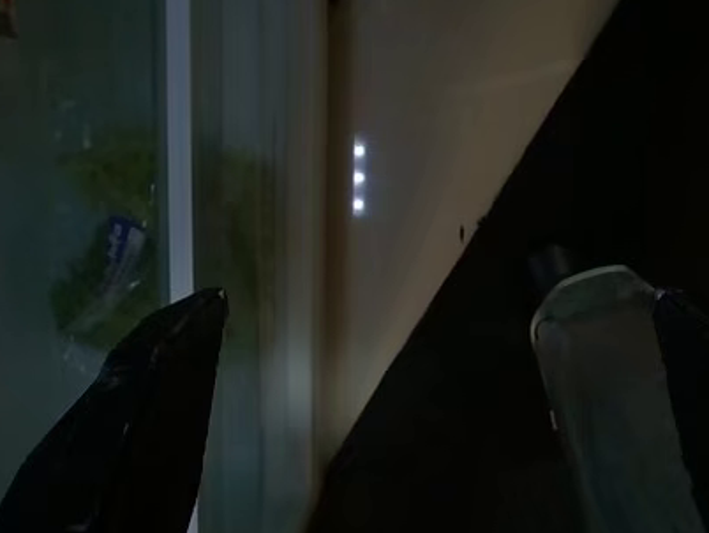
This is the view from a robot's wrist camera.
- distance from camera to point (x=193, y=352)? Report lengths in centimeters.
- Around 9.8cm.
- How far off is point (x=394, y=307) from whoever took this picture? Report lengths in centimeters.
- 67.8cm, roughly.
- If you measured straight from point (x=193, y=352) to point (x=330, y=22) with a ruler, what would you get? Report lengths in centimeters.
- Around 62.2cm.
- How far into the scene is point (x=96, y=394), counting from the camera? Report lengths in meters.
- It's 0.084m away.
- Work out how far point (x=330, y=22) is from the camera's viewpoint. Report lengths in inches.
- Roughly 26.4in from the viewpoint.
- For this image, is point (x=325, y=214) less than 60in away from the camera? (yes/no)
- yes
